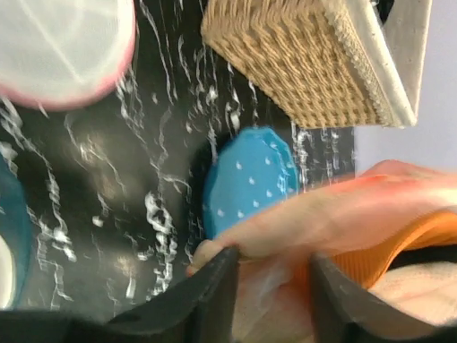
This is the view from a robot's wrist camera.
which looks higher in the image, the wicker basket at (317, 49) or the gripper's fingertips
The wicker basket at (317, 49) is higher in the image.
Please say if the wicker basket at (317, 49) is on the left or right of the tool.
I'd say right.
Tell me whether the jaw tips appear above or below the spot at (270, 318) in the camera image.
The jaw tips appear above the spot at (270, 318) in the camera image.
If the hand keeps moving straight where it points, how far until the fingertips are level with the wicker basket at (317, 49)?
About 27.7 centimetres, forward only.
